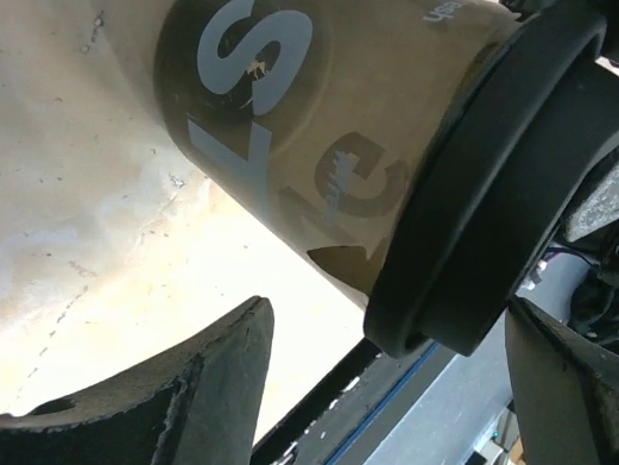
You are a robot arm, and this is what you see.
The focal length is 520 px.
How far is the point at (450, 16) from where the picture was taken? Measure in centimeters. Roughly is fine. -> 10
Depth estimate for the point at (216, 124), please. Measure in centimeters. Roughly is fine. -> 13
Which is the far one, the point at (588, 250) or the point at (376, 174)? -> point at (588, 250)
need distance the point at (588, 250) to the point at (537, 131)
Measure in centimeters. Roughly is fine. -> 42
So how far away from us is the point at (575, 357) in this picture? Measure in centimeters. Roughly is fine. -> 9
